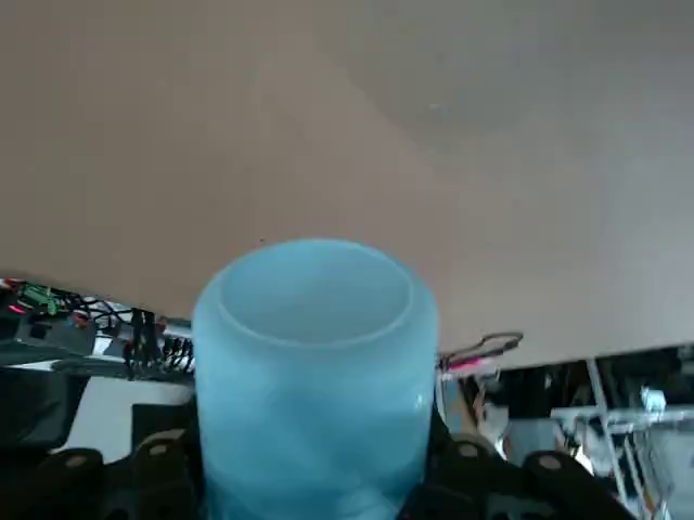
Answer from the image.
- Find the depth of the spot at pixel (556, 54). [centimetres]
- 22.3 cm
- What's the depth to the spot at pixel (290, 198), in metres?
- 0.347 m
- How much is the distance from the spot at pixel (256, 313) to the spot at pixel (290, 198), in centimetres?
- 25.1 cm
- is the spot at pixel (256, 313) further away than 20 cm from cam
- nope
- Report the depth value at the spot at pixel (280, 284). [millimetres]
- 124 mm
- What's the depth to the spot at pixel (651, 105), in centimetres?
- 25.9 cm
